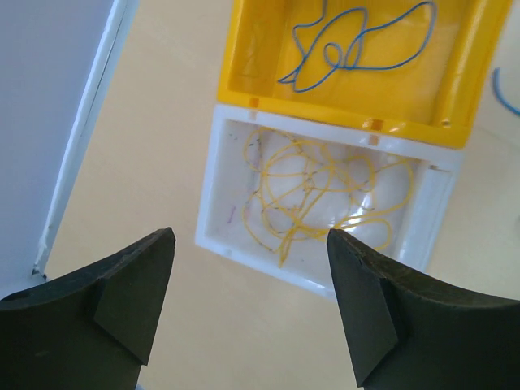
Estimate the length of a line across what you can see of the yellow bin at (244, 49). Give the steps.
True size ≈ 17.8 cm
Opposite edges: (230, 25), (486, 75)
Size in the image = √((486 - 230)² + (75 - 25)²) = 261 px
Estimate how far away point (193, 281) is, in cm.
38.3
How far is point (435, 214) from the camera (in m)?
0.23
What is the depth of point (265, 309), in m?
0.34
